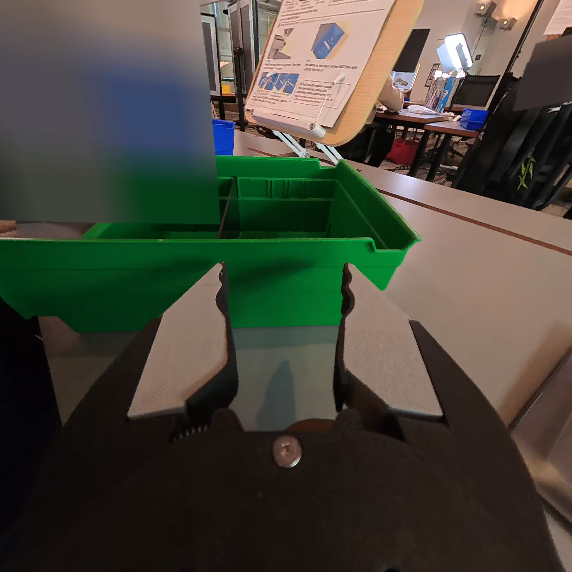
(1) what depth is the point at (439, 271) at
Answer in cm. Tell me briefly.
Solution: Roughly 31 centimetres.
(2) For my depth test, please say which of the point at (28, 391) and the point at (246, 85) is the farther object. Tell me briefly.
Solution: the point at (246, 85)
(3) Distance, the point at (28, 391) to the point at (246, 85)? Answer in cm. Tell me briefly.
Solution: 141 centimetres or so.
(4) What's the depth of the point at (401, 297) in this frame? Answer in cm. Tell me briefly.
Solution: About 27 centimetres from the camera.
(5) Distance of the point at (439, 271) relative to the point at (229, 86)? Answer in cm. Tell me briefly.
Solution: Looks like 383 centimetres.
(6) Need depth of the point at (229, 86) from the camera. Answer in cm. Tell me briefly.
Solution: Estimated at 305 centimetres.
